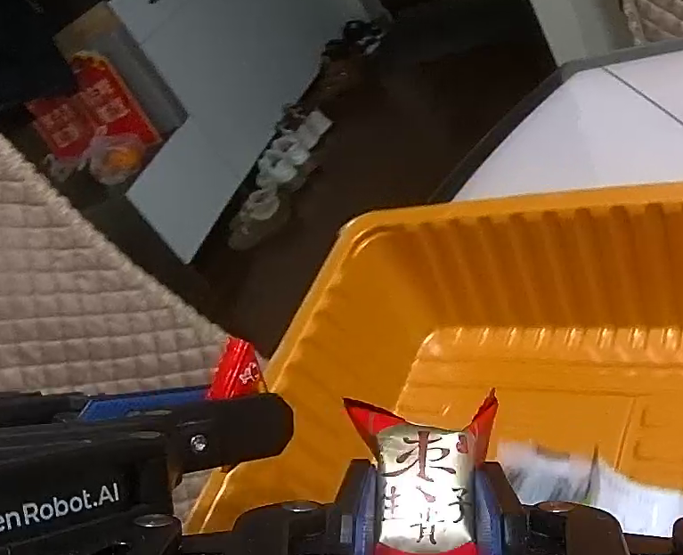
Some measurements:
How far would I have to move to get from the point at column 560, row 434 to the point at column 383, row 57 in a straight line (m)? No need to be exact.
2.7 metres
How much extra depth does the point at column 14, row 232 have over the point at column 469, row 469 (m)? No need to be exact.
0.6 metres
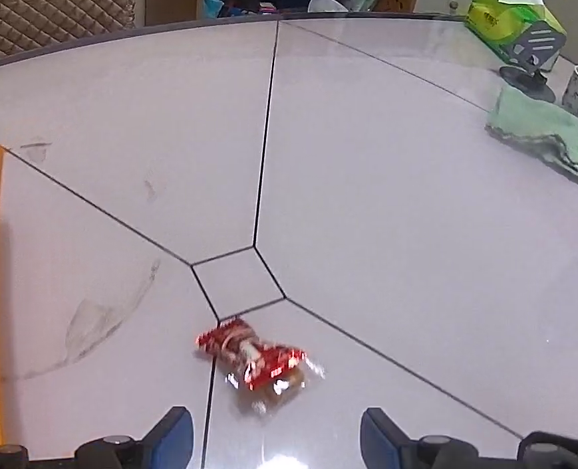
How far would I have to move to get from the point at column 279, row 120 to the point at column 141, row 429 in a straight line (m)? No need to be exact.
0.3 metres
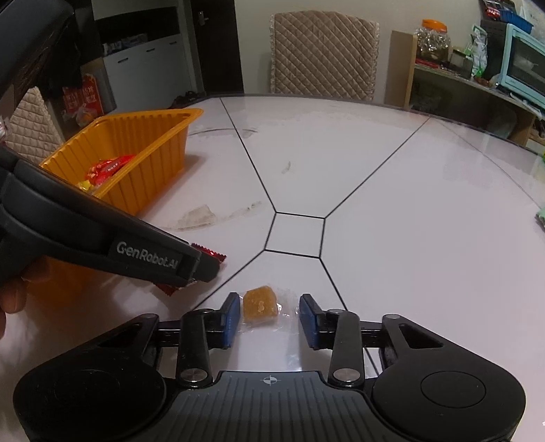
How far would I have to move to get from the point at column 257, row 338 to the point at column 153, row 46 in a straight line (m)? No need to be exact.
2.8 metres
